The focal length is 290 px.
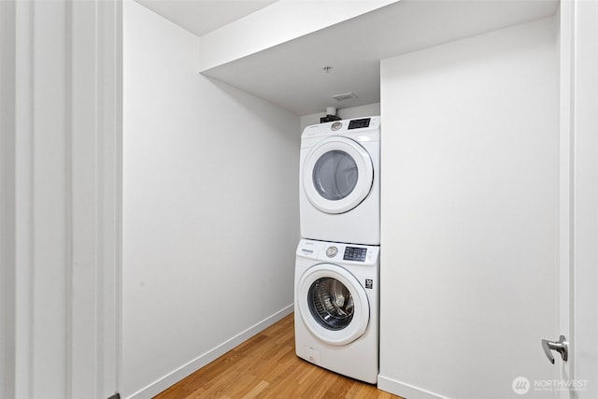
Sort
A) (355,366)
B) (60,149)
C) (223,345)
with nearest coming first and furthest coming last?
1. (60,149)
2. (355,366)
3. (223,345)

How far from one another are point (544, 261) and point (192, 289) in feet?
7.27

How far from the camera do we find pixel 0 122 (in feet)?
1.02

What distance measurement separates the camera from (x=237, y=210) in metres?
2.56

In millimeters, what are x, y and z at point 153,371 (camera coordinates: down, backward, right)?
(1124, -1870, -950)

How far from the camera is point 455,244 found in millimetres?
1727

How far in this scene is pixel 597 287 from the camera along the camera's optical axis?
1.81 ft

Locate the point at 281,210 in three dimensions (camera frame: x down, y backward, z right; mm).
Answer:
(123, -3150, -190)

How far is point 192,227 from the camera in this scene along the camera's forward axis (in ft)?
7.06

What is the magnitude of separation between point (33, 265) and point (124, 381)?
1.89 metres

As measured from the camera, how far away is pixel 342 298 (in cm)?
229

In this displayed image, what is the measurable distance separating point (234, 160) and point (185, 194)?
588 mm

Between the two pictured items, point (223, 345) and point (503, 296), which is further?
point (223, 345)

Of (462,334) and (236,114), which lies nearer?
(462,334)

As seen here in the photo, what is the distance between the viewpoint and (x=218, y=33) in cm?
206

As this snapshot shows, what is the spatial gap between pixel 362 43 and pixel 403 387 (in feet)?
7.22

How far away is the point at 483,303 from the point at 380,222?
2.44ft

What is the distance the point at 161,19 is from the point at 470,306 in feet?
8.71

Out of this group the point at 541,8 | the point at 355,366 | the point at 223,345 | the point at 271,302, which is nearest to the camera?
the point at 541,8

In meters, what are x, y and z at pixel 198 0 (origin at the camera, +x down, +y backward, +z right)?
(-1.22, -1.75, -0.62)

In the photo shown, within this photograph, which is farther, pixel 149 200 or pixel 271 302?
pixel 271 302

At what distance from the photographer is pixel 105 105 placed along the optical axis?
0.40 metres

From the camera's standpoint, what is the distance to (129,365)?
1733mm
